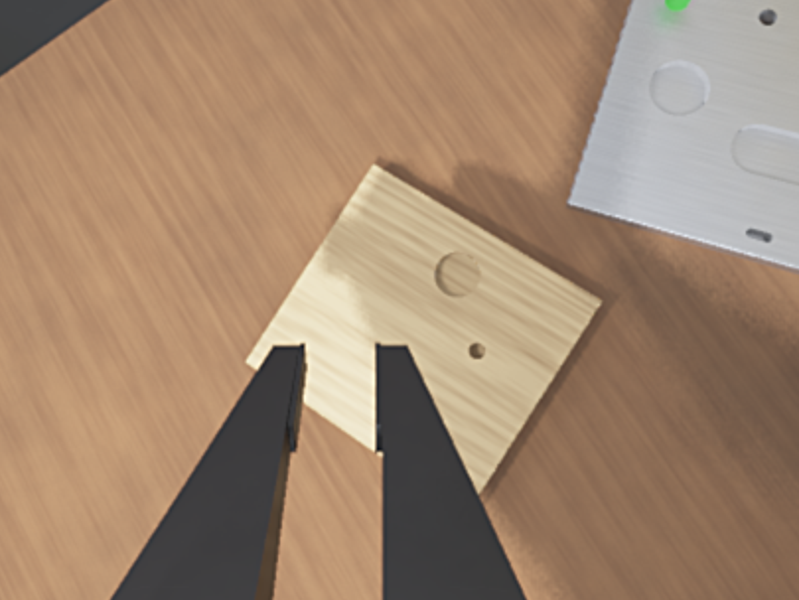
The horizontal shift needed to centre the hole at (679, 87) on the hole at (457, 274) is 0.14 m.
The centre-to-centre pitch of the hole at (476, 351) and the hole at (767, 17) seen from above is 0.21 m.
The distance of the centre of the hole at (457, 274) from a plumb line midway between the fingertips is 0.05 m.
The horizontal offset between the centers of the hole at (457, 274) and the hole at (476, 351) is 0.04 m.
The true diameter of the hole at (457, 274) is 0.02 m.
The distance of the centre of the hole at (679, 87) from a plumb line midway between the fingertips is 0.18 m.
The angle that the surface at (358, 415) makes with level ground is 0°.
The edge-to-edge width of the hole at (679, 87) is 0.03 m.
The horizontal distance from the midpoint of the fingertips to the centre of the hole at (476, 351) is 0.04 m.
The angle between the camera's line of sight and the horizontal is 82°.
